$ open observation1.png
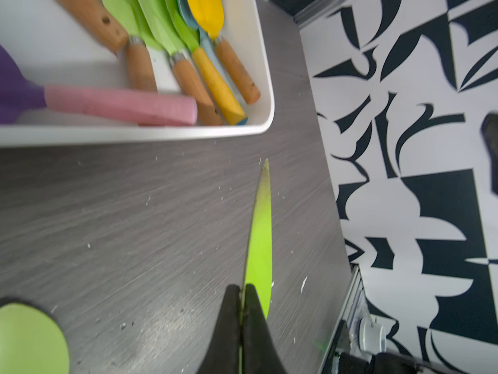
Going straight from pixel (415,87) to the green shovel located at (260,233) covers 63cm.
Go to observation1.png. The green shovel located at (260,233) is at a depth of 10cm.
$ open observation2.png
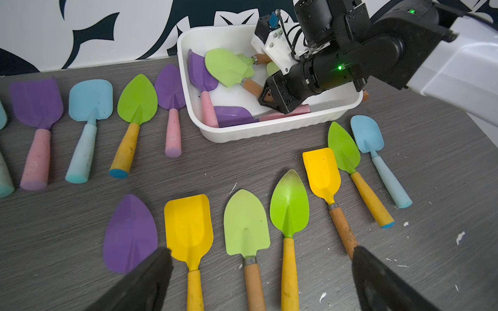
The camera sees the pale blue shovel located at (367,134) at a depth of 42cm.
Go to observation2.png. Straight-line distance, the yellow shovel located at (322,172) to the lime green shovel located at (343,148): 8cm.
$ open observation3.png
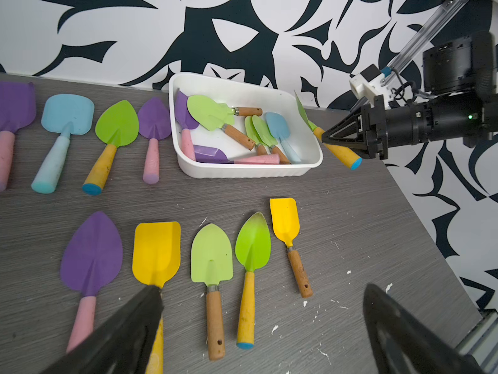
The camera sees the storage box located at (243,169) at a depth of 42cm.
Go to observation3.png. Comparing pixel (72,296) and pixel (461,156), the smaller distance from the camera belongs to pixel (72,296).
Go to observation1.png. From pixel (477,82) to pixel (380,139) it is 20cm.
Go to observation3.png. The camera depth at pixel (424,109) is 28cm.
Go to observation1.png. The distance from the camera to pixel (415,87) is 53cm.
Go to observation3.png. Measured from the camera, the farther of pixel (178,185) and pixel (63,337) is pixel (178,185).
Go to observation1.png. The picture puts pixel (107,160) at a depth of 18cm.
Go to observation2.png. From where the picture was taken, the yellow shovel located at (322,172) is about 36cm away.
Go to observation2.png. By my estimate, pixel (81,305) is 26cm from the camera.
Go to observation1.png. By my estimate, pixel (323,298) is 49cm from the camera.
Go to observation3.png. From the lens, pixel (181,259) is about 36cm away.
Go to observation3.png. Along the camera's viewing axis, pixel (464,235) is 61cm out.
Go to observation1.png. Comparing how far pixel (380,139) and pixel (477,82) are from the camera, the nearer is pixel (477,82).
